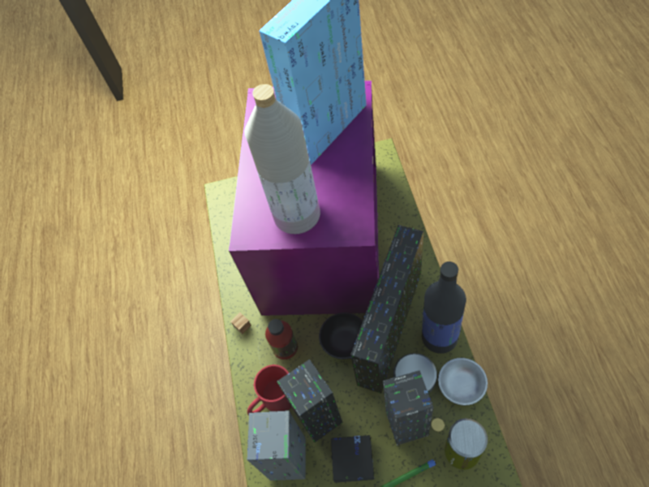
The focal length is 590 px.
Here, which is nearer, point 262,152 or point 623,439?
point 262,152

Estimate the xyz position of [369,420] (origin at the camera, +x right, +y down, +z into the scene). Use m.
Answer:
(0.089, 0.352, 1.181)

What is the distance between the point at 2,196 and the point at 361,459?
1968 mm

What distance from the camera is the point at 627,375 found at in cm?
176.3

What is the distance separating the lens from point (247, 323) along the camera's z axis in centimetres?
129.3

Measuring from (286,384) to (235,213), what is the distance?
12.93 inches

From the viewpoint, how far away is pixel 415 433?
43.45 inches

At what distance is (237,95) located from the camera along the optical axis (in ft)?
8.329

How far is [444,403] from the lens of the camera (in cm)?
118.1

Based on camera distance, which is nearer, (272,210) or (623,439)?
(272,210)

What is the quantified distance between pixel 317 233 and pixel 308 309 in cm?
27.0

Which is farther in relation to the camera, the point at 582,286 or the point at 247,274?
the point at 582,286

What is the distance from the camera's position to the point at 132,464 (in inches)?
70.56

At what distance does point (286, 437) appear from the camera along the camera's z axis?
985 mm

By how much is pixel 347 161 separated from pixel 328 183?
0.202 ft

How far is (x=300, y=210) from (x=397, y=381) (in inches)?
13.19

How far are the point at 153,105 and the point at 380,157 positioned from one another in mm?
1423

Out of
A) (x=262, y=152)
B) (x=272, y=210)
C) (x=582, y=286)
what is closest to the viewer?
(x=262, y=152)

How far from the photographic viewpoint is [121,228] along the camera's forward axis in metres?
2.248

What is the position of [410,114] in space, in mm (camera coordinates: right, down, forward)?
(345, -514, 2374)

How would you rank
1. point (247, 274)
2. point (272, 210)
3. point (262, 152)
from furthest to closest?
1. point (247, 274)
2. point (272, 210)
3. point (262, 152)

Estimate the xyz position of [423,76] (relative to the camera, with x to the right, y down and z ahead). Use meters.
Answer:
(0.410, -0.694, 2.473)

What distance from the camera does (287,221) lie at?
41.12 inches
